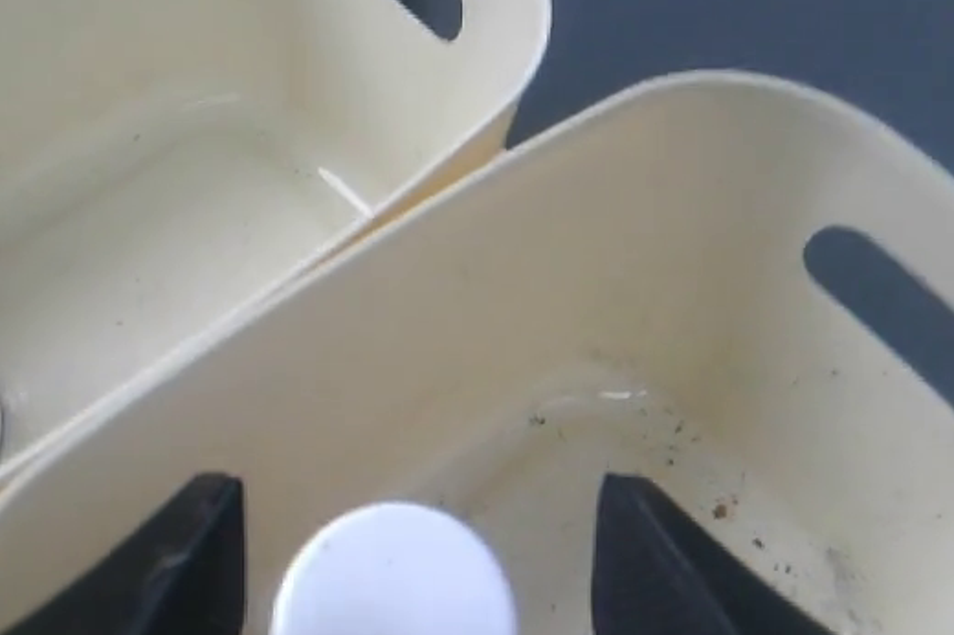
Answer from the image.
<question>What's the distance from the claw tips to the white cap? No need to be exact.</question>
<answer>~3 centimeters</answer>
